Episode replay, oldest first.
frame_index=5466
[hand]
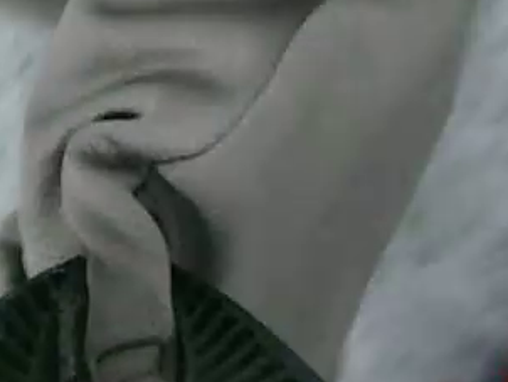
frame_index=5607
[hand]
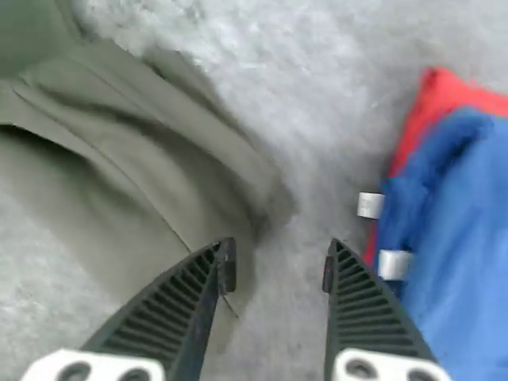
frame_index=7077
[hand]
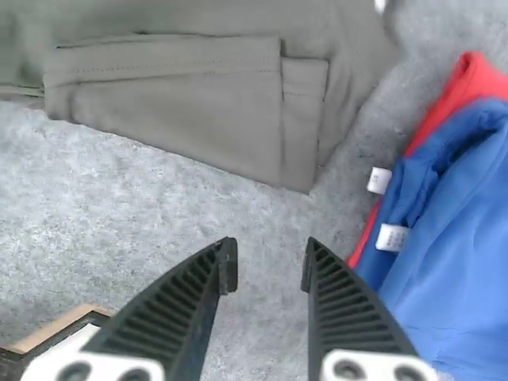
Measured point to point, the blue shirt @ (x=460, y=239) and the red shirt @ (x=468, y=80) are 8.6 centimetres apart.
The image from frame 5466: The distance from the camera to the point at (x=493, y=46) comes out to 17.9 centimetres.
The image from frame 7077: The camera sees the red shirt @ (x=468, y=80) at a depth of 19.1 centimetres.
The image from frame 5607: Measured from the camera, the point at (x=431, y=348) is 18.7 centimetres away.
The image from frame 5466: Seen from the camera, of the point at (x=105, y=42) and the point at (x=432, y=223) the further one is the point at (x=432, y=223).
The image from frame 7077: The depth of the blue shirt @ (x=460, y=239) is 19.7 centimetres.
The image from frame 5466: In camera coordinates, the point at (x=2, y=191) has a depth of 16.8 centimetres.
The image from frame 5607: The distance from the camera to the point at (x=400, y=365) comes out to 7.2 centimetres.
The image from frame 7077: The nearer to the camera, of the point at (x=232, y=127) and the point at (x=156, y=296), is the point at (x=156, y=296).
